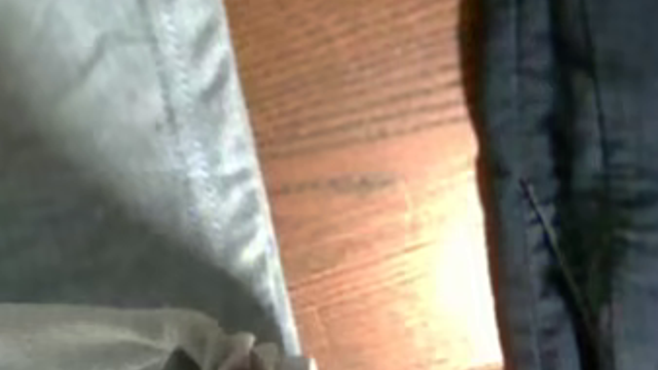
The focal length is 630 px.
Estimate how far from the lens pixel (493,20) is. I need it in mm. 167 millimetres
Is pixel (440,275) at a shallower depth than pixel (146,76)? Answer yes or no. no
Is pixel (602,98) less than 320 millimetres out from the lens? Answer yes or no. yes
At what distance from the camera does pixel (230,275) appear (mm)? 182 millimetres
Give me the range from the camera to pixel (382,115). I need it in mm. 177 millimetres
